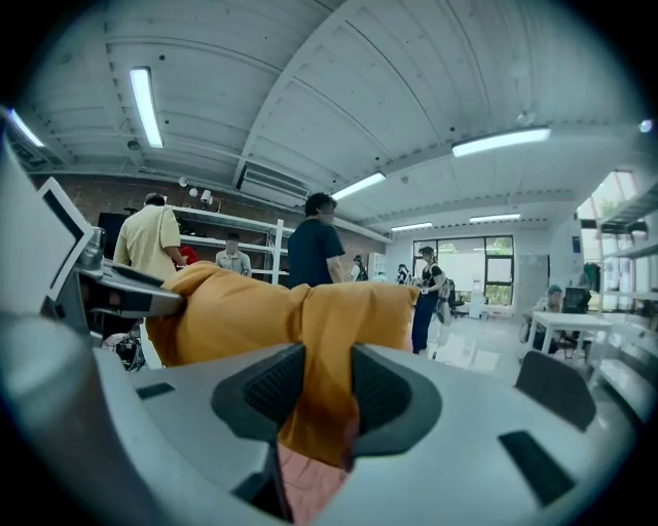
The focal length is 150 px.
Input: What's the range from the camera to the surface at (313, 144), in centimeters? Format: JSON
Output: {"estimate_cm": 189.5}
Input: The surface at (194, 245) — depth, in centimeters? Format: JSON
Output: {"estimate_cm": 223.3}
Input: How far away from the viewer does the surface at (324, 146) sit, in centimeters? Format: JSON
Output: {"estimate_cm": 193.7}
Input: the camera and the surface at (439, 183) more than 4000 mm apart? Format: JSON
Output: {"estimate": false}
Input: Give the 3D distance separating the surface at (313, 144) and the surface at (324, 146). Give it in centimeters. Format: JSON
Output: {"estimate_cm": 16.6}
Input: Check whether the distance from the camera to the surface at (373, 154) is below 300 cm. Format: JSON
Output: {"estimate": true}
